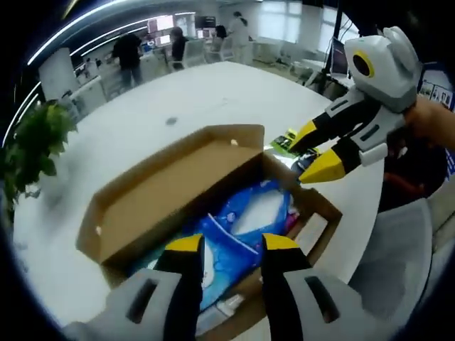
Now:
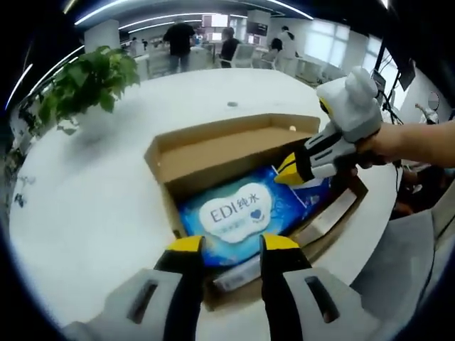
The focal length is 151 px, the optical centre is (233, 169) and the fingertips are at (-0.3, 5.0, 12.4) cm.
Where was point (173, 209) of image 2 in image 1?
[120, 279]
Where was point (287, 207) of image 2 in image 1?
[234, 257]
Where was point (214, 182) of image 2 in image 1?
[153, 240]
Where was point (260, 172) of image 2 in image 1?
[194, 224]
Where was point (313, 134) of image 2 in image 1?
[258, 149]
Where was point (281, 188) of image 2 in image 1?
[222, 238]
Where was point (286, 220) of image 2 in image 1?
[235, 271]
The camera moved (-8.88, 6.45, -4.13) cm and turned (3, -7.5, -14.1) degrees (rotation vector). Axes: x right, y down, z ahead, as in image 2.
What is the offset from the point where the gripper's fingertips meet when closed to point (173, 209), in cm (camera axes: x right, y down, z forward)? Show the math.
Same point in image 1: (120, 279)
Lens distortion: too large to triangulate
Depth ≈ 17.1 cm
Right of the camera ≈ -7.3 cm
Down from the camera ≈ 4.9 cm
Offset = (right, down, depth) − fingertips = (-7.3, 4.9, 17.1) − (-0.3, 5.0, 12.4) = (-7.0, -0.1, 4.7) cm
Between the fingers? no
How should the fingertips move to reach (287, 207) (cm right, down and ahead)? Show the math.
Same point in image 1: (234, 257)
Lens distortion: too large to triangulate
Depth ≈ 21.1 cm
Right of the camera ≈ 8.2 cm
Down from the camera ≈ 5.7 cm
Offset = (right, down, depth) − fingertips = (8.2, 5.7, 21.1) − (-0.3, 5.0, 12.4) = (8.5, 0.7, 8.7) cm
Between the fingers? no
